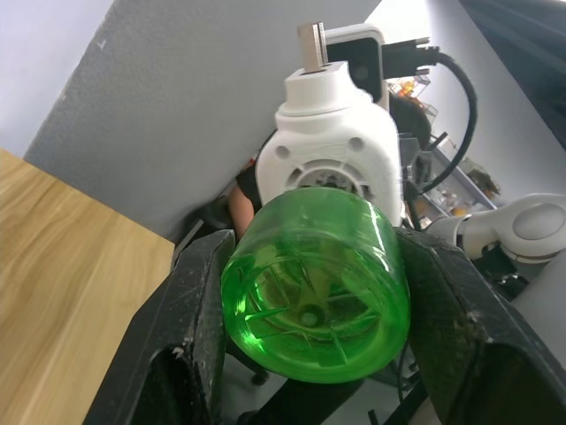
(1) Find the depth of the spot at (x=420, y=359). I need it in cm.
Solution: 7.6
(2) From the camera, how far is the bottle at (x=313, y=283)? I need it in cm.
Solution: 8.0
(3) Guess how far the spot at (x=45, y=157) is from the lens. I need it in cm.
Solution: 69.7
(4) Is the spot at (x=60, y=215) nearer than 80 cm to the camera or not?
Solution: Yes
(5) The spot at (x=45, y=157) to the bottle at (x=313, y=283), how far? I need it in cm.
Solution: 79.4
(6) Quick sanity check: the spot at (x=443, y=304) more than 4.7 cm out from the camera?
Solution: Yes
